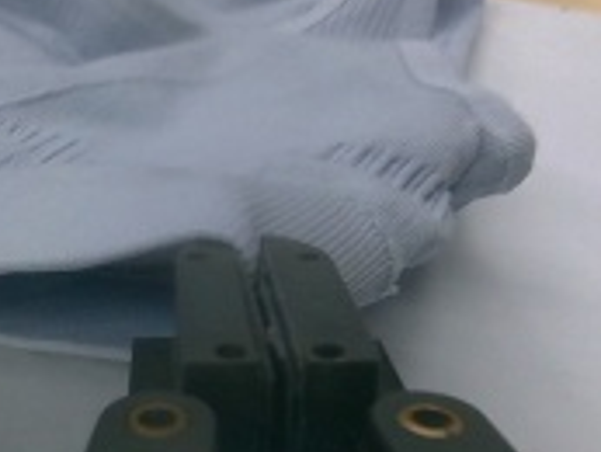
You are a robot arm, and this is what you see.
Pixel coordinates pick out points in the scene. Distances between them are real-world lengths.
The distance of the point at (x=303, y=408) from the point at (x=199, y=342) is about 1.3 centimetres.
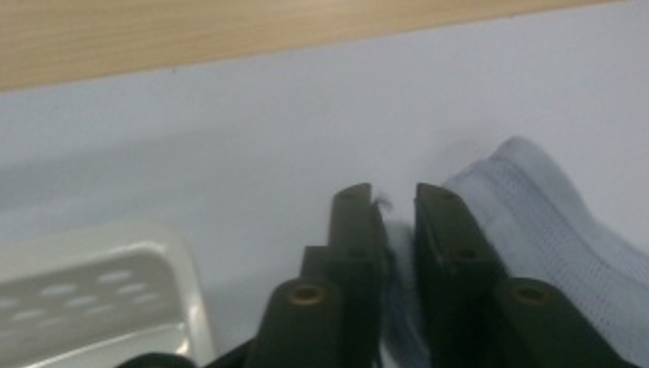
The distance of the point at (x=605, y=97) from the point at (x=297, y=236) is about 20.3 centimetres.
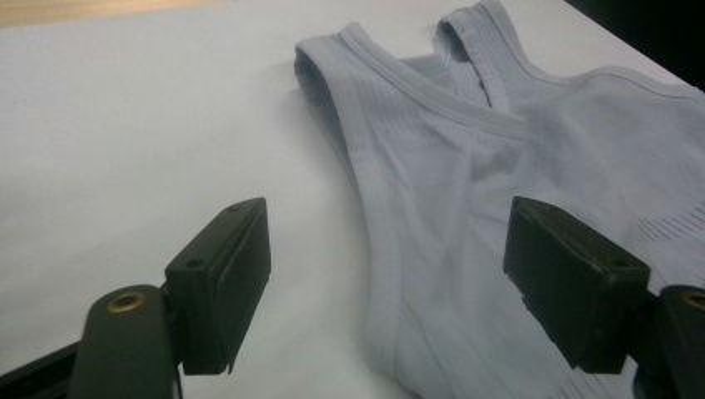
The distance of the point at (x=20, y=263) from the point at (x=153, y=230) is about 5.0 centimetres.
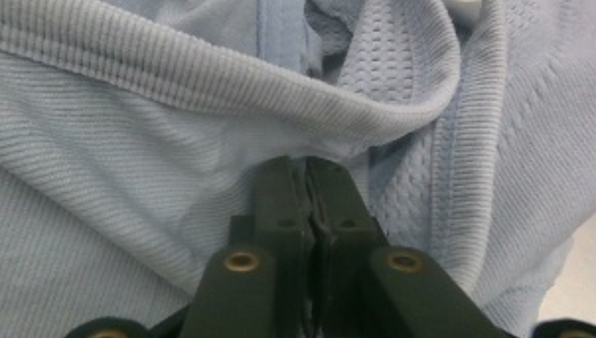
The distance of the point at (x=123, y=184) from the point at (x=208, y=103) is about 2.7 centimetres.
